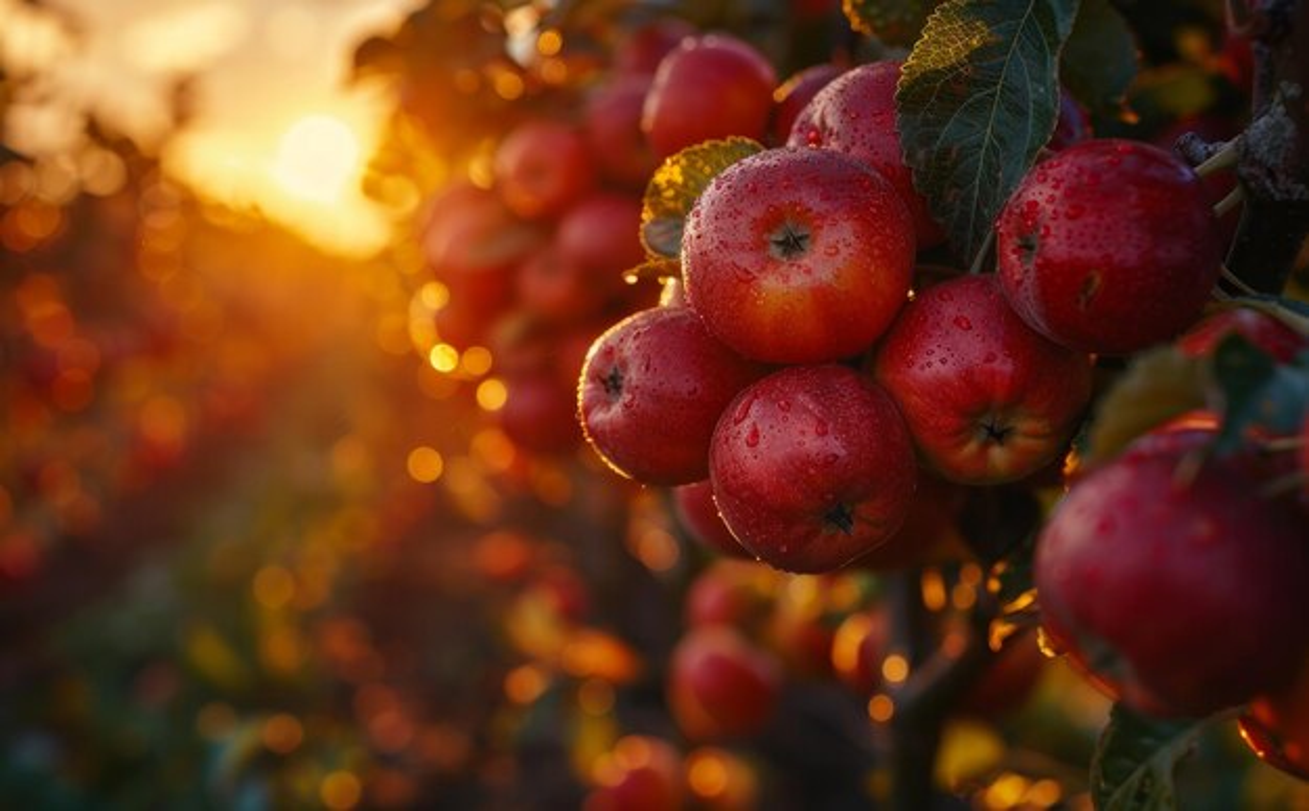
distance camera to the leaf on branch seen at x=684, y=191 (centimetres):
53.6
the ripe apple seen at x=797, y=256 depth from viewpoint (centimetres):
47.2
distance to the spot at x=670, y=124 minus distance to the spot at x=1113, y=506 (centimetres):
22.9
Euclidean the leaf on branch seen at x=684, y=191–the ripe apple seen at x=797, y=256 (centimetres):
7.7
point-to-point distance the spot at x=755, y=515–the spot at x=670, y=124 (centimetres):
19.9
